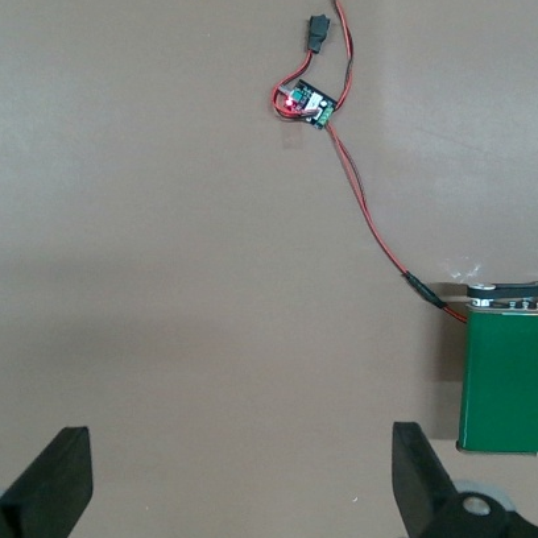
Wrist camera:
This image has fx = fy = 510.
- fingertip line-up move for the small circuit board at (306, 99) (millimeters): 41 to the right; 183 up
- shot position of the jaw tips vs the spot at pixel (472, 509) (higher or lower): higher
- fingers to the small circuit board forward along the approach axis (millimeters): 406
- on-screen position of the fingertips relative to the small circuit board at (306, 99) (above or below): below
